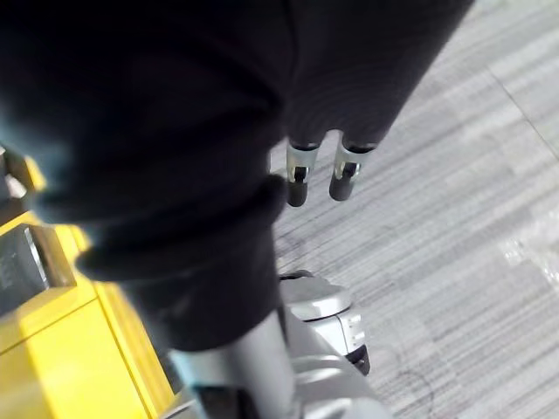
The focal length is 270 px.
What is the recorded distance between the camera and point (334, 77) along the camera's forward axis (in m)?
0.07

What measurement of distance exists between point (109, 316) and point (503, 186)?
2.603 feet

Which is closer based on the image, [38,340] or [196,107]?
[196,107]

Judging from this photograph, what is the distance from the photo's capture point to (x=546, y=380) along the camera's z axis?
1.800 ft

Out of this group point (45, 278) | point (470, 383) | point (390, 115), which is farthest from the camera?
point (470, 383)

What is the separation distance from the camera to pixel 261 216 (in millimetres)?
68

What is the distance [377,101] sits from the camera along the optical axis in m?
0.08

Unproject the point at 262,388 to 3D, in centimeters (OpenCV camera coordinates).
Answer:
(-0.1, 4.5, 7.6)

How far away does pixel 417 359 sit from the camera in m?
0.58

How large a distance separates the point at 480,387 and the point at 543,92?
0.67 metres

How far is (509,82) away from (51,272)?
3.146ft

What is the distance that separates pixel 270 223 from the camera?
7.1 centimetres

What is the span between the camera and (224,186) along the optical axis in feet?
0.20

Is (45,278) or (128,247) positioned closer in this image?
(128,247)

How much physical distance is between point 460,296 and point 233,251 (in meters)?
0.69

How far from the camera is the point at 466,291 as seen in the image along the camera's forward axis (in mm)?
587

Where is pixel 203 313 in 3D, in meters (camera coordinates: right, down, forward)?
(-0.016, 0.023, 0.071)
